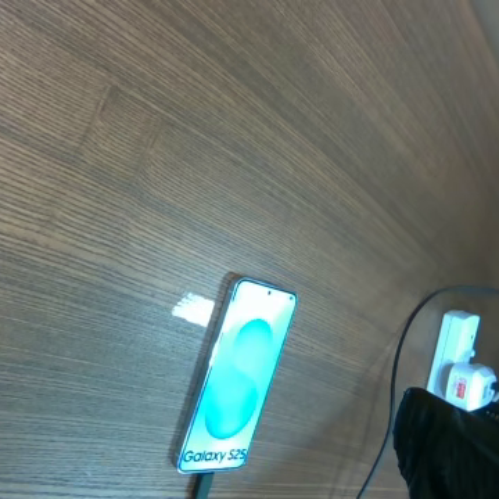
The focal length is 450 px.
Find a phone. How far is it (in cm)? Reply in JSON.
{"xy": [259, 307], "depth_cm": 33.1}
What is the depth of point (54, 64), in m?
0.22
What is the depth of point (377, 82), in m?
0.38
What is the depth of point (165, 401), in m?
0.30
